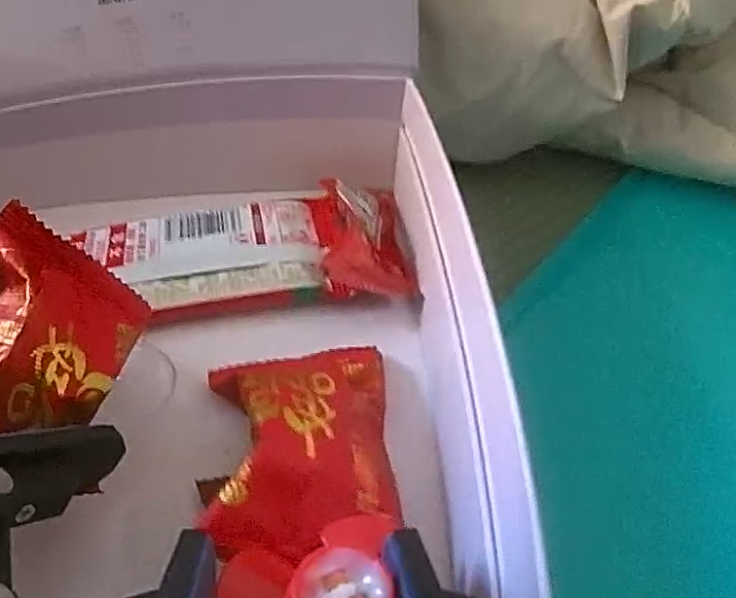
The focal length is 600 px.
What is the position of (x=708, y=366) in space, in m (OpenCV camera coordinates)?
(0.131, 0.021, 0.202)

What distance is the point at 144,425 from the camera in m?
0.167

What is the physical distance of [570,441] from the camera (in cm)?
17.6

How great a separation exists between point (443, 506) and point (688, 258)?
0.170m

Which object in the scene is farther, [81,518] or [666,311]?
[666,311]

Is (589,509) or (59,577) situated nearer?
(59,577)

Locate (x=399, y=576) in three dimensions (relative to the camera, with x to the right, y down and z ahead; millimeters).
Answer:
(7, 49, 98)

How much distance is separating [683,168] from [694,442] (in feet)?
0.507

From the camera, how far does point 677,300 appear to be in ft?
0.731

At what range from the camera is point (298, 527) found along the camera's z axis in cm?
12.8

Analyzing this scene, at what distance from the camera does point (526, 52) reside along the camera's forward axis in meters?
0.230

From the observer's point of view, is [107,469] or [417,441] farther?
[417,441]

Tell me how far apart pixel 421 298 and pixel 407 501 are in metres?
0.069

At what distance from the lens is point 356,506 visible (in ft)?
0.443

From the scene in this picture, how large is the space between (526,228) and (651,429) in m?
0.098

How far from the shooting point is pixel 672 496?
0.543ft

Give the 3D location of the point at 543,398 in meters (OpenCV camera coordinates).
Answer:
(0.058, 0.031, 0.187)

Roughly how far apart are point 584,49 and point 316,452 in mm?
201

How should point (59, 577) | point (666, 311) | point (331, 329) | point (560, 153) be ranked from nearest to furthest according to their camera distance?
1. point (59, 577)
2. point (331, 329)
3. point (666, 311)
4. point (560, 153)

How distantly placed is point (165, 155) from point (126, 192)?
2.4 centimetres

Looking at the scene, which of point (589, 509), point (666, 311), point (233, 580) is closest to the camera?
point (233, 580)

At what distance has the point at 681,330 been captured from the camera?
213 millimetres

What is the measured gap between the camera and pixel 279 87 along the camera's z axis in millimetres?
217
